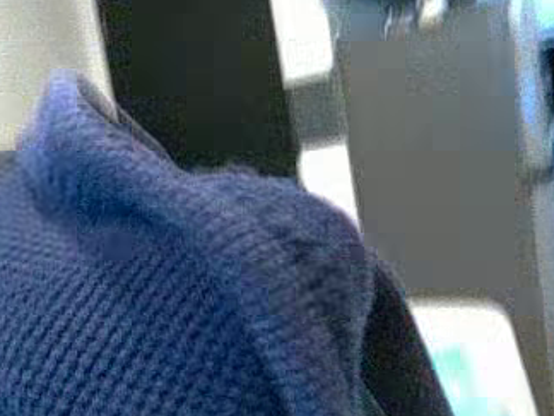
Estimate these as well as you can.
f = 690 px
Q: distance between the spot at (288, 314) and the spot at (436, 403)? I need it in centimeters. 5.7
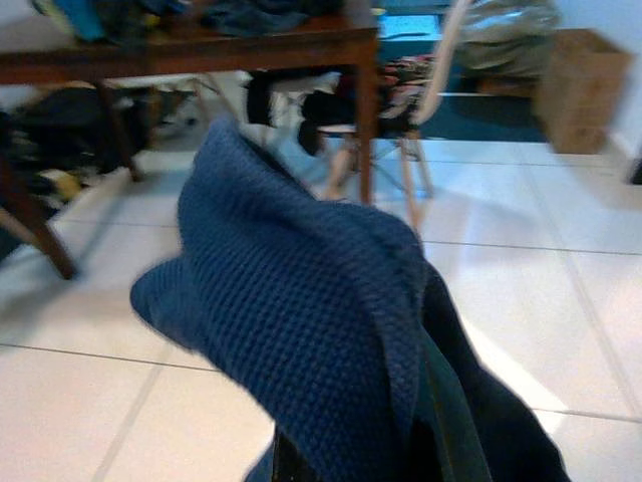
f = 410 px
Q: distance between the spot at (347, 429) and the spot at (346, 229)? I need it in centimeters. 2.9
